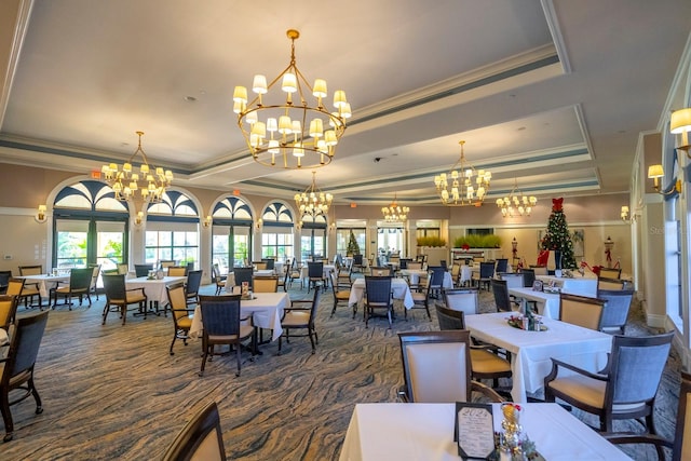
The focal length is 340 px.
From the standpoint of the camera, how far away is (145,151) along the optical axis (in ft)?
27.8

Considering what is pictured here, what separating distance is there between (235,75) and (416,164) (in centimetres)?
648

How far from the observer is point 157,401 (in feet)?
11.4

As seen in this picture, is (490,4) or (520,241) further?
(520,241)

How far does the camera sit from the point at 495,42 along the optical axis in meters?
3.77

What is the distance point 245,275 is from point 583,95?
751 centimetres

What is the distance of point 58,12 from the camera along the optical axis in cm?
337

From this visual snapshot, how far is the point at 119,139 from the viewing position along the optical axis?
7562mm

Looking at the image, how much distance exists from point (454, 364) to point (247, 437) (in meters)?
1.83

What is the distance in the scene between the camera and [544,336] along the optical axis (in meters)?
3.03

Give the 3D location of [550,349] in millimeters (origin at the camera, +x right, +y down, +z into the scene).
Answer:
(1689, 980, 2820)

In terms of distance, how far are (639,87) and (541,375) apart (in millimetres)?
3722

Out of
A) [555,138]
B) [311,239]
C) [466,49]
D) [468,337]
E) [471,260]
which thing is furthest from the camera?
[311,239]

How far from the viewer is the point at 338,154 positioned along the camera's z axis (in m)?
7.57

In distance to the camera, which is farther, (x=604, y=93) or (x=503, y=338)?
(x=604, y=93)

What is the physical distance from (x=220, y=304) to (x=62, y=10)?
3.38 meters

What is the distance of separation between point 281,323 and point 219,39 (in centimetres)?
365

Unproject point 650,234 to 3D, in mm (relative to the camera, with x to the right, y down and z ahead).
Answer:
(5571, 79, 6242)

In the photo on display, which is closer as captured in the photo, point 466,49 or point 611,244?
point 466,49

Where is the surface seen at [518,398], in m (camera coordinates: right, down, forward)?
(1.36, 1.33, 2.69)

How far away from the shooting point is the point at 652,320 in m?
6.19

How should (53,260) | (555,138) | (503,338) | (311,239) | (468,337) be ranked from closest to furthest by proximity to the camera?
1. (468,337)
2. (503,338)
3. (555,138)
4. (53,260)
5. (311,239)

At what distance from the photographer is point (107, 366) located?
14.4 ft
